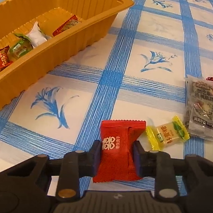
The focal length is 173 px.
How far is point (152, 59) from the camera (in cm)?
25.4
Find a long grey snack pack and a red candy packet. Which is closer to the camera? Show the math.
Long grey snack pack: pixel (202, 106), depth ≈ 18.6 cm
Red candy packet: pixel (120, 141), depth ≈ 14.8 cm
Compare the depths: 14.8 < 18.6
Closer: red candy packet
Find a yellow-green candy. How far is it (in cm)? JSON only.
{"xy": [167, 136], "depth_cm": 17.4}
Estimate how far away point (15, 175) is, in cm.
7.0
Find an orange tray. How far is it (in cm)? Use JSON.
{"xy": [67, 53], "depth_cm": 22.4}
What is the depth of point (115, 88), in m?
0.219
